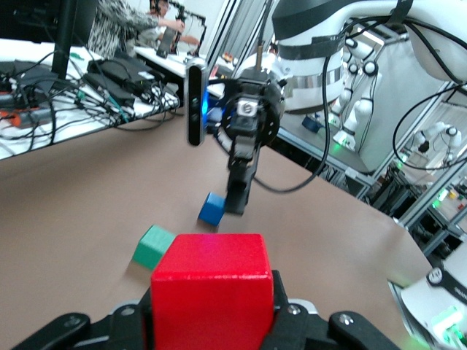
Does the red block located at (213, 293) fail to be farther from the lens than the blue block located at (211, 213)?
yes
If a sonar at the camera pinged, whose echo would come back last, the blue block located at (211, 213) or the red block located at (213, 293)?
the blue block
